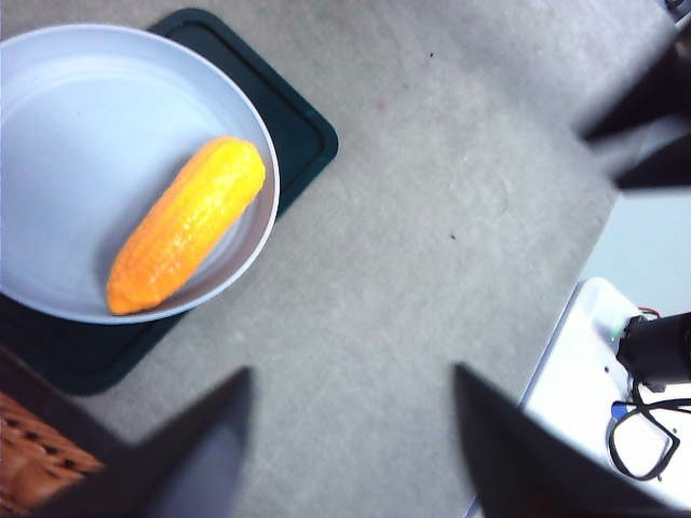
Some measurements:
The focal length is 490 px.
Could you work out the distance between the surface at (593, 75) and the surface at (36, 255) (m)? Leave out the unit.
0.583

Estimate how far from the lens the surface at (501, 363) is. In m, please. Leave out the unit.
0.416

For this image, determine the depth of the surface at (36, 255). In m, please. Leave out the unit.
0.298

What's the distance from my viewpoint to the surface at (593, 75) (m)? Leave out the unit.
0.572

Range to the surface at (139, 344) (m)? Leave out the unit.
0.307

